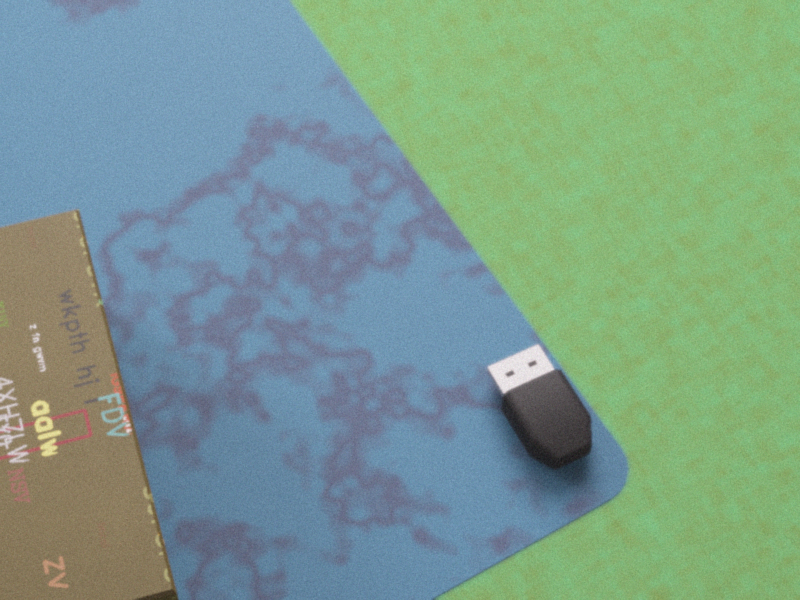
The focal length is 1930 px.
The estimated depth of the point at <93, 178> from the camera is 19.8 inches.
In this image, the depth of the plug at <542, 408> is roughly 17.9 inches.
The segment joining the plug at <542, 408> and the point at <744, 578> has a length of 33.0 inches.
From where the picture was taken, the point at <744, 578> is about 49.4 inches away.
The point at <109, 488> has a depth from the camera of 16.0 inches.
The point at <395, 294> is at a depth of 19.0 inches.
